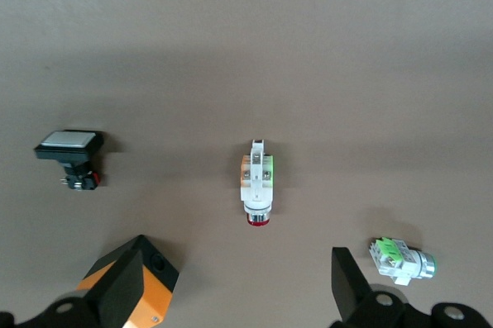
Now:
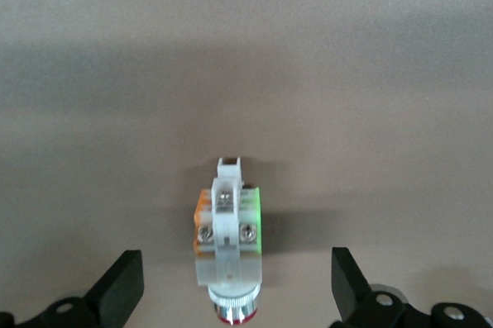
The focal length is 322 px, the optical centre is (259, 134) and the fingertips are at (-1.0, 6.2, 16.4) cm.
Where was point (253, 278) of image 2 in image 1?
[268, 200]
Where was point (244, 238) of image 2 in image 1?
[264, 177]
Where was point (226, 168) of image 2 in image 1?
[256, 144]
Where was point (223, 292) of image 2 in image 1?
[252, 206]
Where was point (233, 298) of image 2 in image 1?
[257, 210]
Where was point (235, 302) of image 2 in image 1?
[258, 212]
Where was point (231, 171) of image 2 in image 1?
[259, 145]
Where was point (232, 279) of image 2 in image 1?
[258, 198]
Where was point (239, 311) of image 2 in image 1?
[259, 218]
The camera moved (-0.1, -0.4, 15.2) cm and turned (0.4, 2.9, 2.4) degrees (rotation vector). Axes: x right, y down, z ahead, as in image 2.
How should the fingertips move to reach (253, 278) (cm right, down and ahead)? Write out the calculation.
Same point in image 1: (268, 200)
Lens distortion: small
Without the rotation = (268, 200) rotated by (-0.4, -2.9, -2.4) degrees = (255, 202)
Disparity in y = 202 - 278 = -76 px
Pixels from centre = 202 - 134 = 68 px
Depth = (focal length · move down - pixels from centre · move ahead) / disparity = (322 · (-0.4) - 68 · 15.2) / (-76) = (-128.8 - 1033.6) / (-76) = -1162.4 / (-76) = 15.3 cm
Right of the camera = (x - centre x) · depth / focal length = (253 - 259) · 15.3 / 322 = -0.3 cm
Down from the camera = (y - centre y) · depth / focal length = (278 - 134) · 15.3 / 322 = 6.8 cm
Offset = (right, down, depth) - fingertips = (-0.3, 6.8, 15.3) - (-1.0, 6.2, 16.4) = (0.7, 0.6, -1.1) cm
Between the fingers? yes
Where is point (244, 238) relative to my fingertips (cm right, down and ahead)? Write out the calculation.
Same point in image 1: (264, 177)
Lens distortion: small
Without the rotation = (264, 177) rotated by (-0.4, -2.9, -2.4) degrees = (250, 179)
Disparity in y = 179 - 238 = -59 px
Pixels from centre = 179 - 134 = 45 px
Depth = (focal length · move down - pixels from centre · move ahead) / disparity = (322 · (-0.4) - 45 · 15.2) / (-59) = (-128.8 - 684) / (-59) = -812.8 / (-59) = 13.8 cm
Right of the camera = (x - centre x) · depth / focal length = (244 - 259) · 13.8 / 322 = -0.6 cm
Down from the camera = (y - centre y) · depth / focal length = (238 - 134) · 13.8 / 322 = 4.5 cm
Offset = (right, down, depth) - fingertips = (-0.6, 4.5, 13.8) - (-1.0, 6.2, 16.4) = (0.4, -1.7, -2.6) cm
Between the fingers? no
